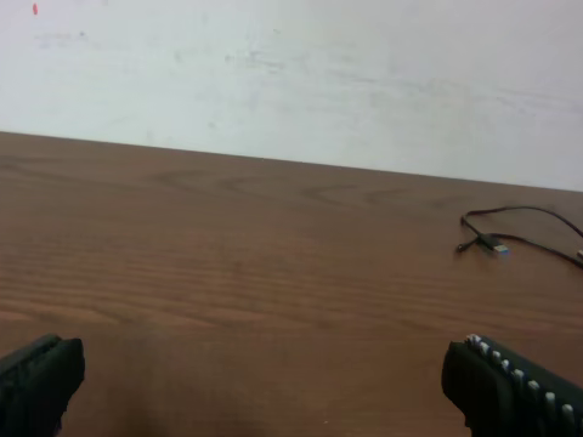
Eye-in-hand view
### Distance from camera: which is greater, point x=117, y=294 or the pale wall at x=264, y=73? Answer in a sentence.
Between point x=117, y=294 and the pale wall at x=264, y=73, the object deeper in the scene is the pale wall at x=264, y=73.

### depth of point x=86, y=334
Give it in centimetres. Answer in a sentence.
Measured from the camera, point x=86, y=334 is 27.7 cm away.

